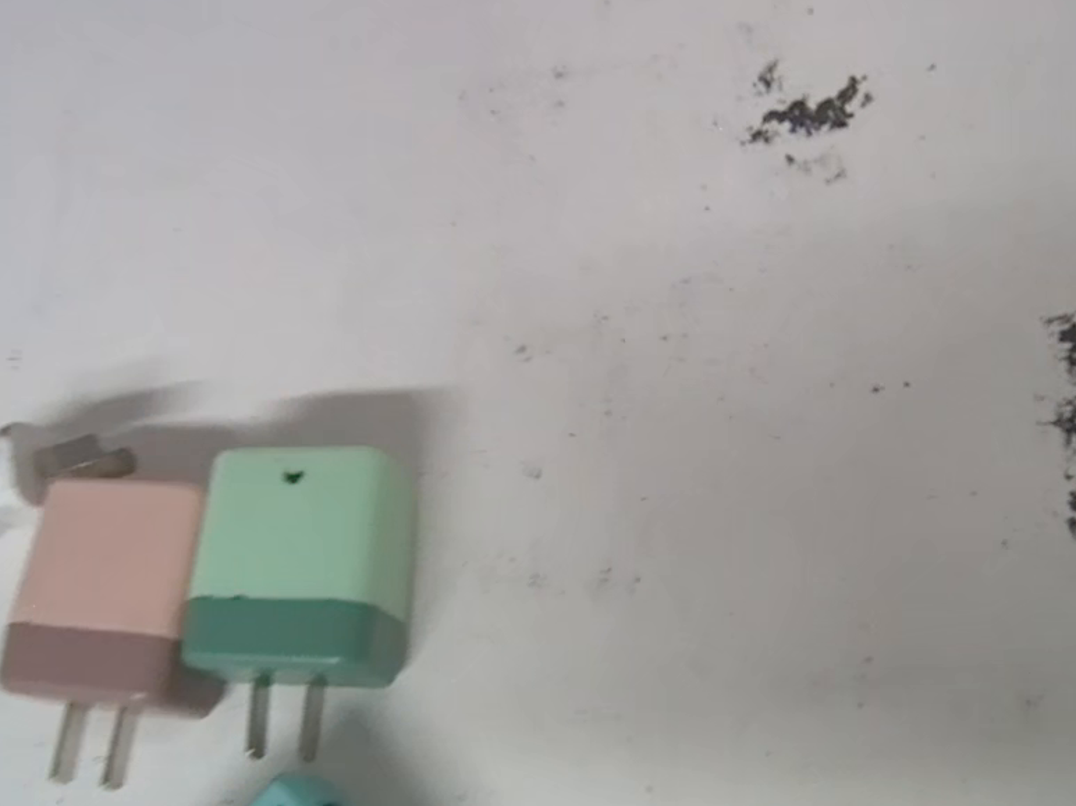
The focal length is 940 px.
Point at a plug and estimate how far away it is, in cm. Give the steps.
Pixel: (95, 622)
Endpoints: (104, 787), (113, 479)
Apparent size = √((113 - 104)² + (787 - 479)²) = 308 px
Actual size ≈ 6.5 cm
Distance = focal length · actual size / apparent size = 940 · 6.5 / 308 = 19.8 cm
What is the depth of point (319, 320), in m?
0.235
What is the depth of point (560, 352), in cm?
22.0
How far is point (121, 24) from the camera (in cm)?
27.6
